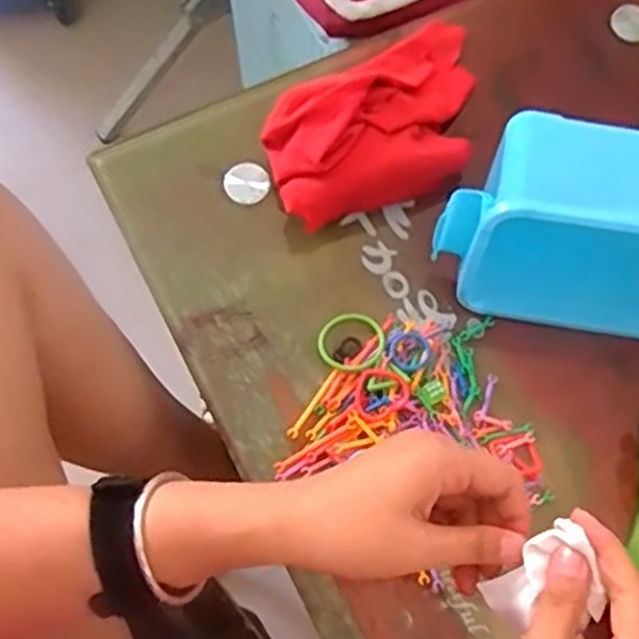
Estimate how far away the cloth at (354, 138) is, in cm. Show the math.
Edge pixels: (272, 179), (474, 85)
Physical size ≈ 16.9 cm
Size in pixels = √((474 − 272)² + (179 − 85)²) = 223 px
Focal length ≈ 780 px
Depth = focal length × physical size ÷ size in pixels = 780 × 16.9 ÷ 223 = 59.1 cm
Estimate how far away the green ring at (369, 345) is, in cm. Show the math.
Edge pixels: (315, 344), (385, 343)
Physical size ≈ 5.1 cm
Size in pixels = √((385 − 315)² + (344 − 343)²) = 70 px
Depth = focal length × physical size ÷ size in pixels = 780 × 5.1 ÷ 70 = 56.8 cm
